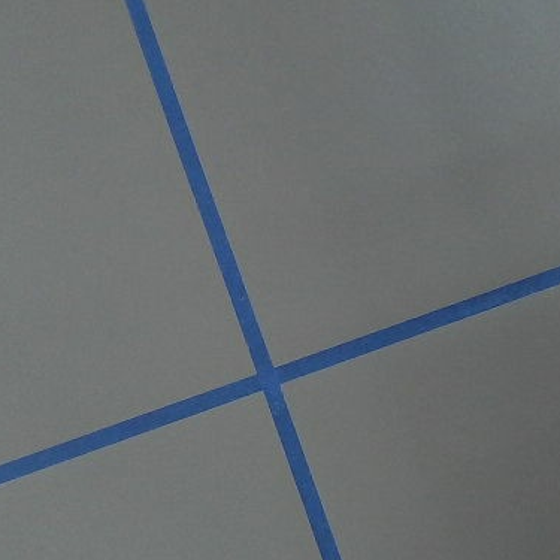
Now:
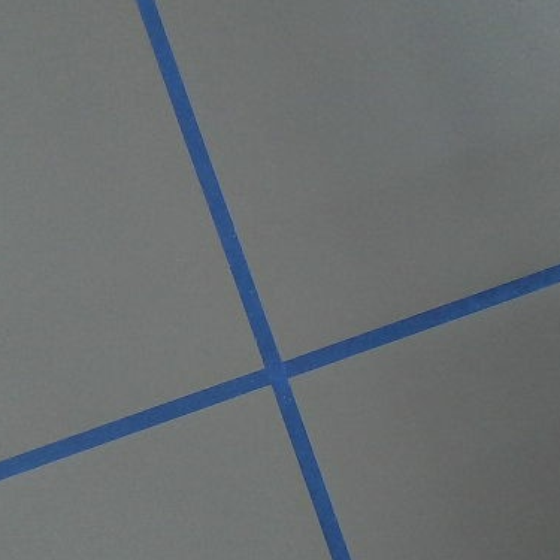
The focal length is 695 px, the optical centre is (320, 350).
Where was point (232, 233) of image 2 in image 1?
[223, 239]
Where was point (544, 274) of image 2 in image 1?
[534, 279]
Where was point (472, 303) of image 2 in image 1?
[463, 309]
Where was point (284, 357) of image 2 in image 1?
[276, 363]
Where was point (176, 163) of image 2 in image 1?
[168, 169]
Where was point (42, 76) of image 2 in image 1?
[33, 83]
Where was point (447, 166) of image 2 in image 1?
[437, 172]
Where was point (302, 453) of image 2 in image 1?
[294, 458]
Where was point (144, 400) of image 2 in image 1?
[135, 406]
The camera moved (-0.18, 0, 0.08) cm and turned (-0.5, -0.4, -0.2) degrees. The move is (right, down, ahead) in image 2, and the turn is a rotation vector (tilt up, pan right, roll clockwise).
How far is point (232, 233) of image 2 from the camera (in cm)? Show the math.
Same point in image 1: (223, 239)
Lens distortion: small
Corrected for the turn = (223, 239) rotated by (0.5, 0.4, 0.2) degrees = (228, 233)
Parallax in x = 228 − 232 = -4 px, too small to triangulate
Estimated depth ≈ 40.0 cm
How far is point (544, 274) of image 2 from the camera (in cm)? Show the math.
Same point in image 1: (534, 279)
Lens distortion: small
Corrected for the turn = (534, 279) rotated by (0.5, 0.4, 0.2) degrees = (540, 273)
Parallax in x = 540 − 544 = -4 px, too small to triangulate
Estimated depth ≈ 40.3 cm
